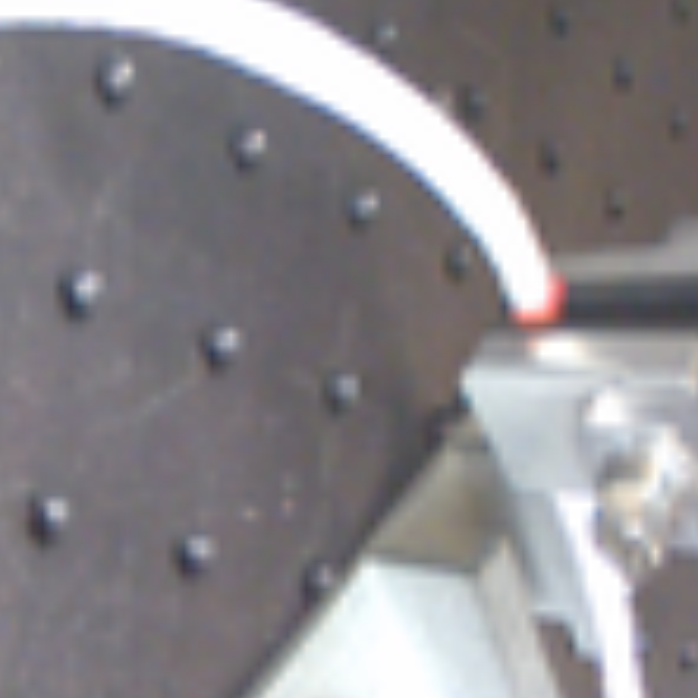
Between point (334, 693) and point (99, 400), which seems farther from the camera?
point (334, 693)

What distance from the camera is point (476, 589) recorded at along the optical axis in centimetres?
14.9

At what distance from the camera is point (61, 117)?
13.6 centimetres

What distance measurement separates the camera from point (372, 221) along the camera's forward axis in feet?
0.57

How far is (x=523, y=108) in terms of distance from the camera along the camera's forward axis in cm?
20.2

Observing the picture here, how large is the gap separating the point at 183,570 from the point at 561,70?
11.9 centimetres

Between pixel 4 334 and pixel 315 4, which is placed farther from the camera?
pixel 315 4

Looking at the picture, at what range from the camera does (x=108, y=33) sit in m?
0.14

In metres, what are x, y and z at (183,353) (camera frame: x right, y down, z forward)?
(-0.025, 0.001, 0.148)

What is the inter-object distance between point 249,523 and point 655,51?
0.478 feet

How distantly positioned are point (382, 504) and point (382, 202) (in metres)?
0.04

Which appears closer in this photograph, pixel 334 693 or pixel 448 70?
pixel 334 693

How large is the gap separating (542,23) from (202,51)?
0.09 metres

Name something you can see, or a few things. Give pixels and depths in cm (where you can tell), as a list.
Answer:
- fixture (382, 683): 16.8 cm
- cable (136, 4)

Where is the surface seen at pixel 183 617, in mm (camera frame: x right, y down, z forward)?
(-25, 31, 147)

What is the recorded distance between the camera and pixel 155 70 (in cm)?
14.6

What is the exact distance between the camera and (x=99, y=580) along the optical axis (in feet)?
0.45

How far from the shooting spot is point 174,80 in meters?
0.15
